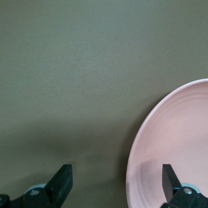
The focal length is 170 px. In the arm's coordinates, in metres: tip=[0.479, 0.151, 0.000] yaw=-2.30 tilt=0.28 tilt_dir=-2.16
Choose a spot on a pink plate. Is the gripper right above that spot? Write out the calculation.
Pink plate: pixel (204, 139)
Going straight down, the gripper lands at: (115, 165)
Offset right in the picture ≈ 0.109 m
Offset up in the picture ≈ 0.019 m
Picture right, in the arm's axes = (cos(yaw), sin(yaw)) = (cos(-2.30), sin(-2.30)) = (-0.666, -0.746)
Picture up, in the arm's axes = (-sin(yaw), cos(yaw)) = (0.746, -0.666)
Move = offset right × picture right + offset up × picture up = 0.109 × (-0.666, -0.746) + 0.019 × (0.746, -0.666) = (-0.058, -0.094) m
New position = tip + move = (0.479, 0.151) + (-0.058, -0.094) = (0.421, 0.057) m
Distance to move = √((-0.058)² + (-0.094)²) = 0.110 m
Lined up (within 0.02 m)? 0.110 ≥ 0.02, so no
